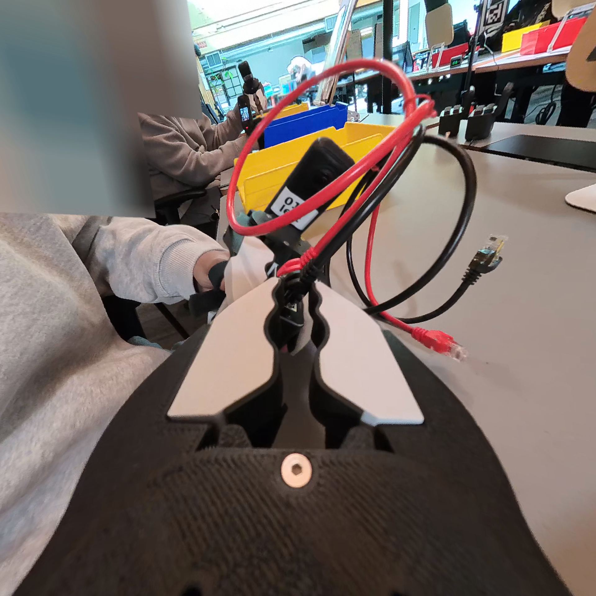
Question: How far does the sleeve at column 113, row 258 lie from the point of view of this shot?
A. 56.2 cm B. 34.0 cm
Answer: B

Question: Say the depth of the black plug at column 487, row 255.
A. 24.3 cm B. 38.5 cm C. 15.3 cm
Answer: C

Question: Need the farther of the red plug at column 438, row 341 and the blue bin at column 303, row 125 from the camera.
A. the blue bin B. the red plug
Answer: A

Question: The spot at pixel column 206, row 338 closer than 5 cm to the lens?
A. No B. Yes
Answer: A

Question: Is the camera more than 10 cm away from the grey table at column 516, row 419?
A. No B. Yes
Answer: B

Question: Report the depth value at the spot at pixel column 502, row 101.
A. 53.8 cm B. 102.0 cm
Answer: A

